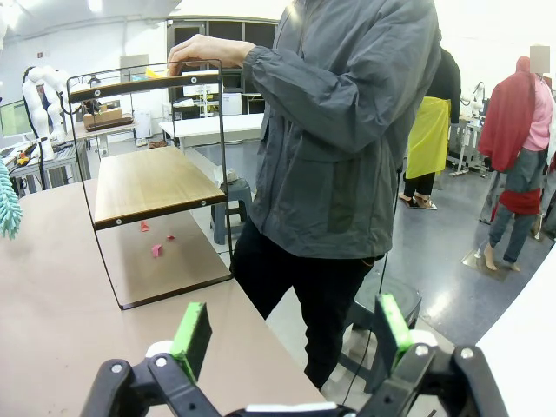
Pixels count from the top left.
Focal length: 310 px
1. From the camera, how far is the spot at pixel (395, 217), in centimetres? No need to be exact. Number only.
275
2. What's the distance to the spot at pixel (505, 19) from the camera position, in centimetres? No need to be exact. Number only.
378
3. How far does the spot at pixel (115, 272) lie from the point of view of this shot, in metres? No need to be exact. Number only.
0.55
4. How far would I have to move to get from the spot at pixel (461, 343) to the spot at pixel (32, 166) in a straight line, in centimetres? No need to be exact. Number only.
303
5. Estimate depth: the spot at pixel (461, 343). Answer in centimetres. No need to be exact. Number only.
135
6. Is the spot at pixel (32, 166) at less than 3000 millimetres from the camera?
yes
